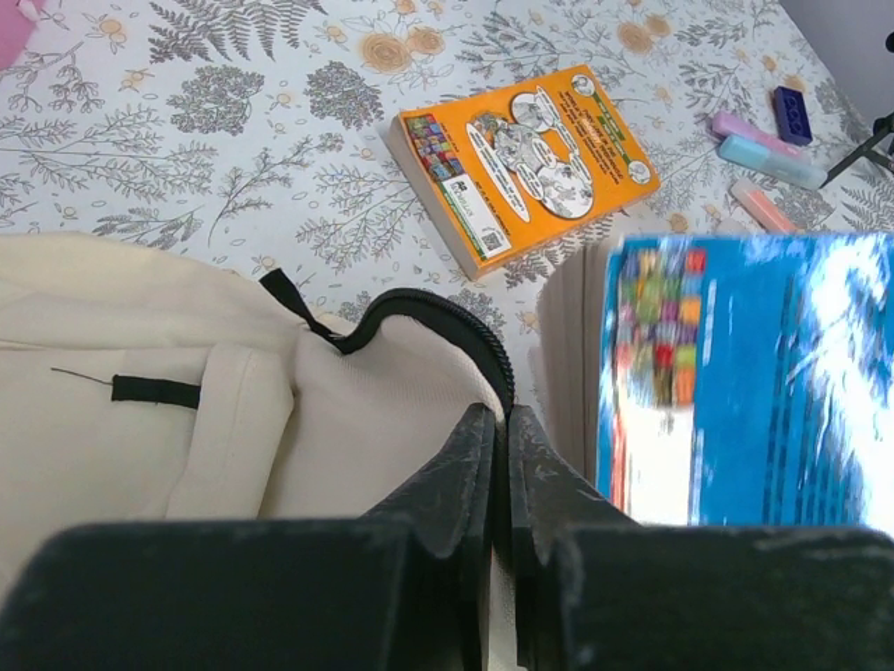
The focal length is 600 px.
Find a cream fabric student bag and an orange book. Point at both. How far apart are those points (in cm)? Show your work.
Cream fabric student bag: pixel (141, 392), depth ~ 34.0 cm
Orange book: pixel (520, 157), depth ~ 47.5 cm
Difference in the image plane ~ 27.9 cm
Depth difference = 47.5 - 34.0 = 13.5 cm
Straight-line distance = sqrt(difference in the image plane**2 + depth difference**2) = sqrt(27.9**2 + 13.5**2) = 31.0 cm
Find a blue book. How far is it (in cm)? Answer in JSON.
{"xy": [829, 364], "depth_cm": 19.9}
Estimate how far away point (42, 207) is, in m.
0.367
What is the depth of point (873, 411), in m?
0.204
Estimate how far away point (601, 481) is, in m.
0.196
